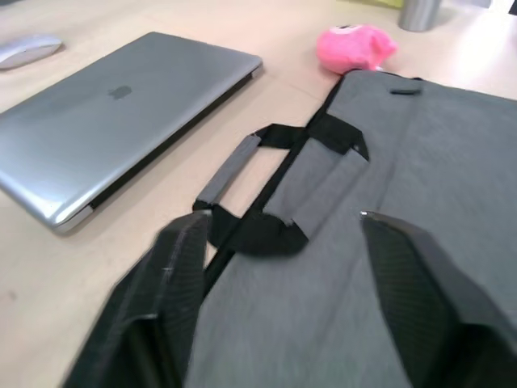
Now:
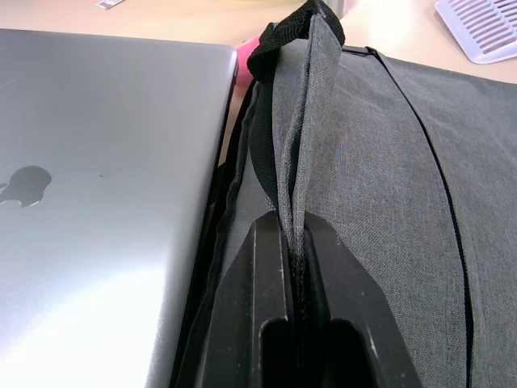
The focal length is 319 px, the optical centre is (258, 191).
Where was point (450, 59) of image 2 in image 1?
out of view
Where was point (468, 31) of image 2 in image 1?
out of view
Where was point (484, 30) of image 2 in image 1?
out of view
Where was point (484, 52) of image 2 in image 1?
out of view
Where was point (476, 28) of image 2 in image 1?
out of view
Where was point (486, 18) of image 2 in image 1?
out of view
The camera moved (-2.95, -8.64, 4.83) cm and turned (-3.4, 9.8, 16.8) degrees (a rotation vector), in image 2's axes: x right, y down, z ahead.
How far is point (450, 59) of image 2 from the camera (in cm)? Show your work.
In image 1: out of view, so can't triangulate
Depth: about 34.2 cm
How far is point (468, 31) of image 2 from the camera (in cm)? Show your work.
In image 1: out of view, so can't triangulate
Depth: about 36.5 cm
